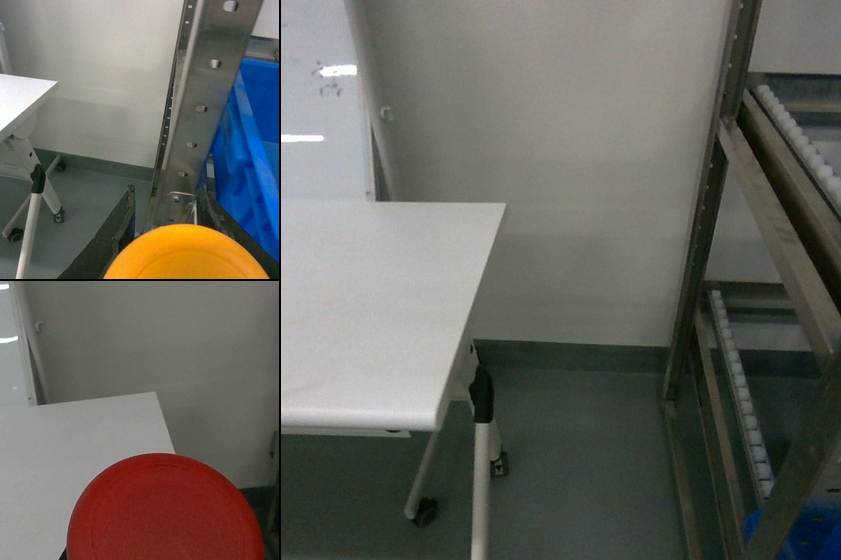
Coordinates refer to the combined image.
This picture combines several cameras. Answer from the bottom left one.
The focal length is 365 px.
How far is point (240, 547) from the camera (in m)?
0.06
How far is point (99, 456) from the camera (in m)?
0.57
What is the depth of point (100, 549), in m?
0.06
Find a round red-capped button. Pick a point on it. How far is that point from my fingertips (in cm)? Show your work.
Where the fingertips would meet: pixel (152, 525), depth ≈ 10.0 cm
Round red-capped button: pixel (166, 549), depth ≈ 6.3 cm
Ahead = object depth - fingertip depth = 6.3 - 10.0 = -3.7 cm
Right of the fingertips ≈ -0.1 cm
Down from the fingertips ≈ -0.4 cm
Distance = √(ahead² + right² + down²) = √((-3.7)² + (-0.1)² + (-0.4)²) = 3.7 cm
